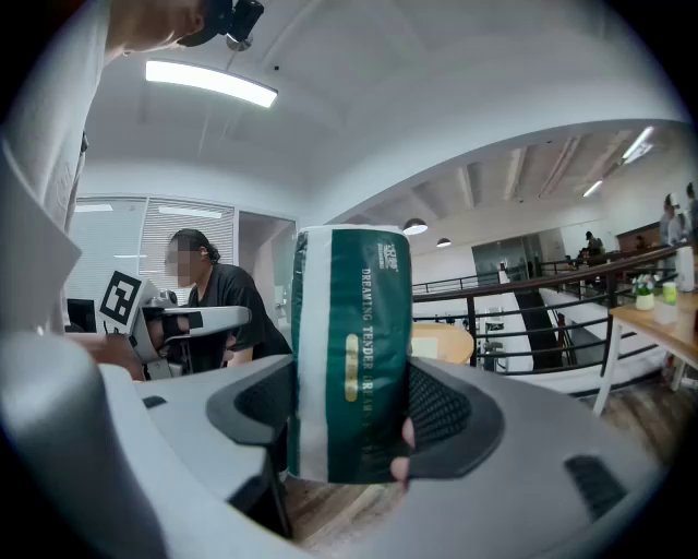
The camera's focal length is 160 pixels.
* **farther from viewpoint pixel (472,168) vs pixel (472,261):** Pixel (472,261).
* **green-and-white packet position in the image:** (351,351)
